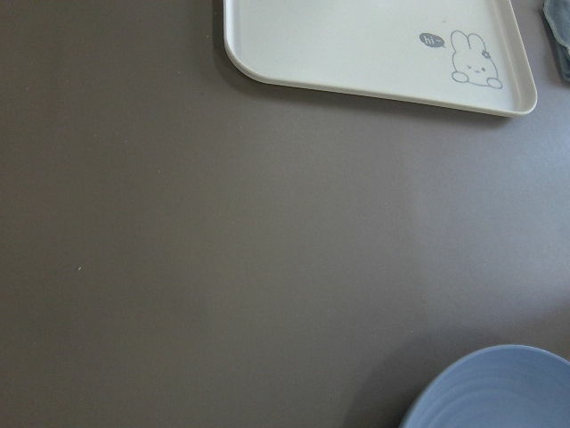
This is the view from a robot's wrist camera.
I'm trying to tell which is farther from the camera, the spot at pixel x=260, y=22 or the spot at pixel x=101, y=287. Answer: spot at pixel x=260, y=22
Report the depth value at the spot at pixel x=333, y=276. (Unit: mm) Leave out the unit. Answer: 293
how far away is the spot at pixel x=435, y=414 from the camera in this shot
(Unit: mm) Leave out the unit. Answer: 273
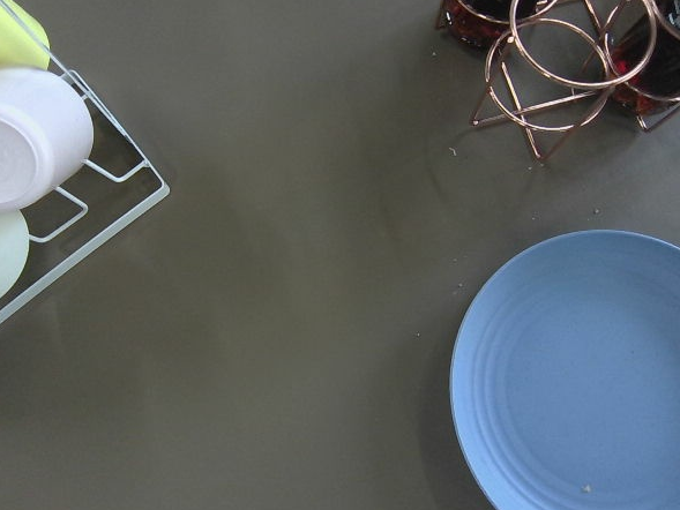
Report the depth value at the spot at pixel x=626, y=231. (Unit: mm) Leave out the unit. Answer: 416
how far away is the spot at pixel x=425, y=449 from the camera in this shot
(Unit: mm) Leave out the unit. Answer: 382
